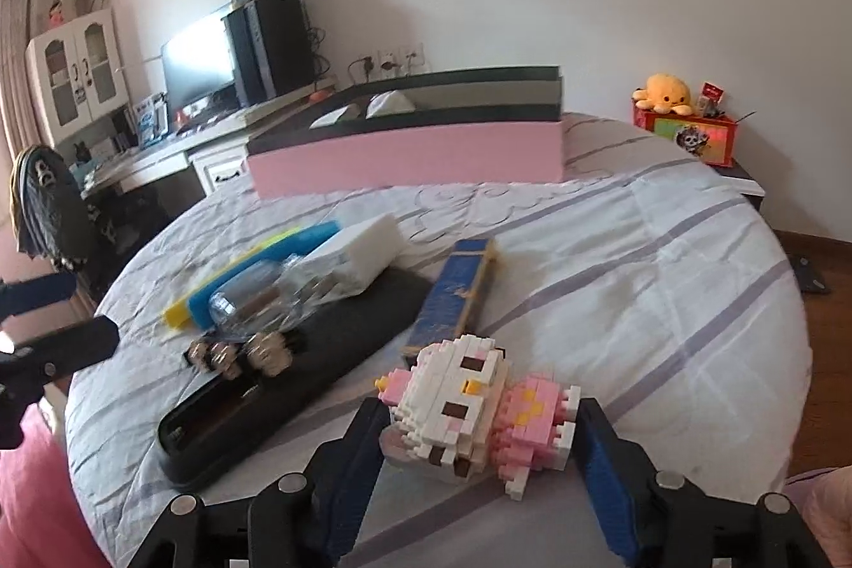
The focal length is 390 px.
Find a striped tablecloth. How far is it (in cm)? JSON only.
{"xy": [644, 280], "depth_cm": 17.2}
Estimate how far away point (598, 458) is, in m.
0.086
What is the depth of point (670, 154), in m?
0.294
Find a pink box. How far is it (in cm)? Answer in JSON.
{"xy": [409, 166], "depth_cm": 28.2}
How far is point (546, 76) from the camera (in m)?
0.409
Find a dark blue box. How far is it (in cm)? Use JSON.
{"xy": [453, 296], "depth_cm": 16.0}
